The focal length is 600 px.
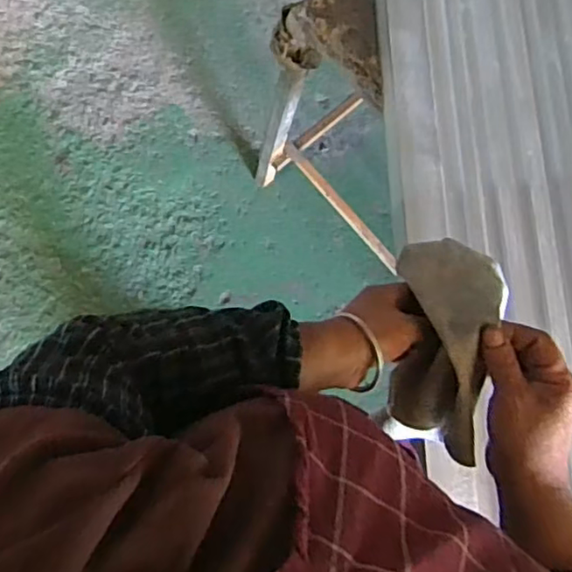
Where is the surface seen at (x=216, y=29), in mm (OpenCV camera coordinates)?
(-184, -678, 1502)

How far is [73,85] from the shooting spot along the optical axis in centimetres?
143.0

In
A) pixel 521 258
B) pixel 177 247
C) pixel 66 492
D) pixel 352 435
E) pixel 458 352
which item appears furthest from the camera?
pixel 177 247

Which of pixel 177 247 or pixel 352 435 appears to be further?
pixel 177 247

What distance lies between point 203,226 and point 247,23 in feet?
1.86

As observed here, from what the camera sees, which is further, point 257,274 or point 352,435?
point 257,274

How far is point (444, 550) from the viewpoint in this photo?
1.016ft

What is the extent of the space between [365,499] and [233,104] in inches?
51.27

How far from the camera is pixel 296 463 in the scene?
0.29 meters

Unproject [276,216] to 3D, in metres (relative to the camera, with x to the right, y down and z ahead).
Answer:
(-0.026, -0.170, 1.426)

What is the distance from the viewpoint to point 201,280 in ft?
4.57

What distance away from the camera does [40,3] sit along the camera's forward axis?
1455mm

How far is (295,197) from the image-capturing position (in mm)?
1440

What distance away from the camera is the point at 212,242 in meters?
1.41

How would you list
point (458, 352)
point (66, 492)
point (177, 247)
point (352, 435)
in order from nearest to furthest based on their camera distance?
point (66, 492) < point (352, 435) < point (458, 352) < point (177, 247)

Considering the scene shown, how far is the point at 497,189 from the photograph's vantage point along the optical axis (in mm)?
748

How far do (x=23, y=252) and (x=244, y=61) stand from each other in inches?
28.68

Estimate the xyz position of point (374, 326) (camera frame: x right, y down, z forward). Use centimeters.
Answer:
(6.8, 3.0, 49.7)

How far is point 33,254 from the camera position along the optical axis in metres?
1.34

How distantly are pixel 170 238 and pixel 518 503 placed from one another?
106.5cm

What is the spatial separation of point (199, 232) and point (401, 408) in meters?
0.96

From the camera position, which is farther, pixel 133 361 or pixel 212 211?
pixel 212 211

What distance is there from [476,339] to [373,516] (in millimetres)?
228
